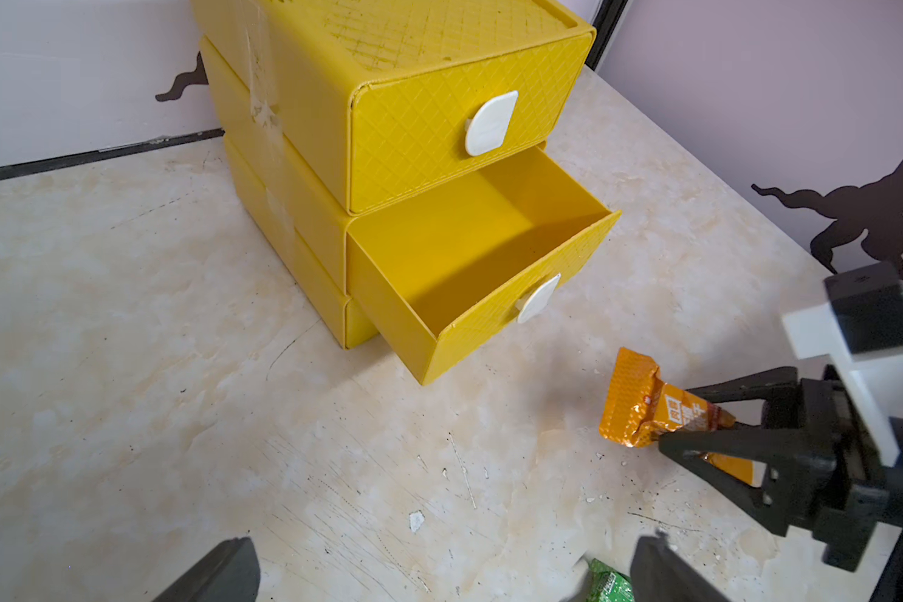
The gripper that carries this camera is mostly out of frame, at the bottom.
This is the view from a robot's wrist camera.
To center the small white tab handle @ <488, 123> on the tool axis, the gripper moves 3.2 centimeters right and 8.2 centimeters up.
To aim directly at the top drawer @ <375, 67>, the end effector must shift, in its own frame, up.
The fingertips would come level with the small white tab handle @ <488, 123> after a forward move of 20.5 centimeters.
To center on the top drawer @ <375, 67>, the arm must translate left.
